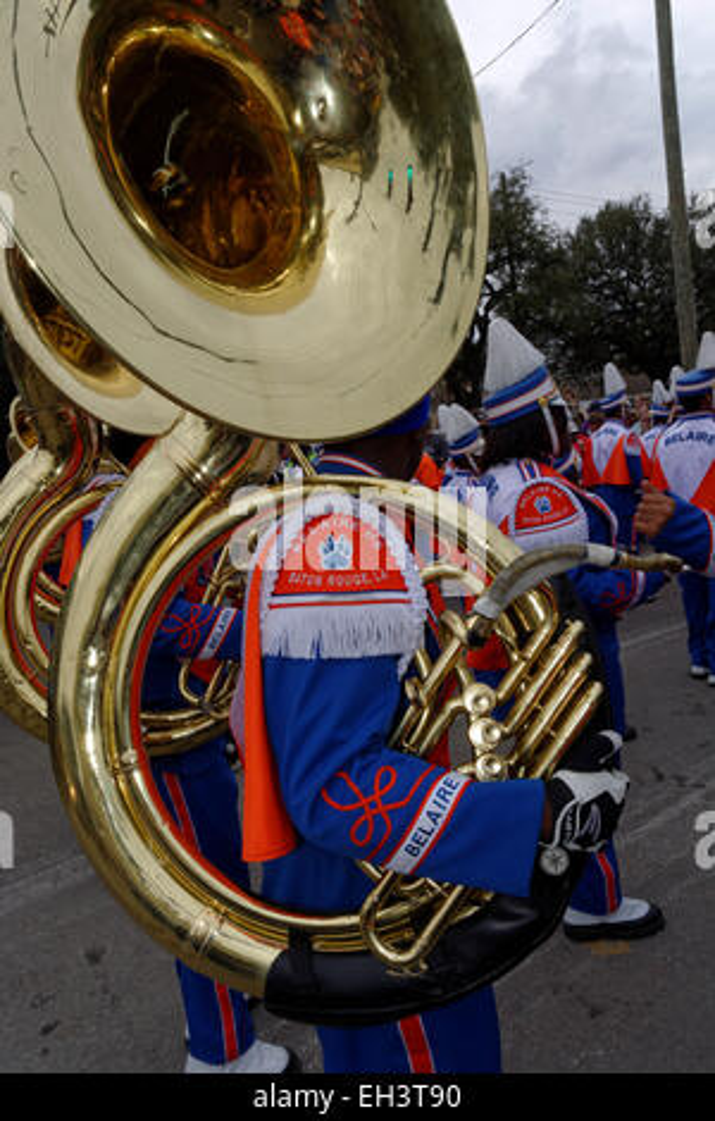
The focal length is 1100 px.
Query: Is the white fringe epaulette at pixel <337, 604>'s width under 0.2 metres? Write 1 for yes and 0 for no.
Result: 0
Query: As seen in the photo, which lies farther from the camera: the white fringe epaulette at pixel <337, 604> or the blue trousers at pixel <220, 845>?
Result: The blue trousers
Query: What is the true 3D distance from the white fringe epaulette at pixel <337, 604> to the blue trousers at pixel <220, 845>? [metres] No need to be exact.
Result: 1.2 metres
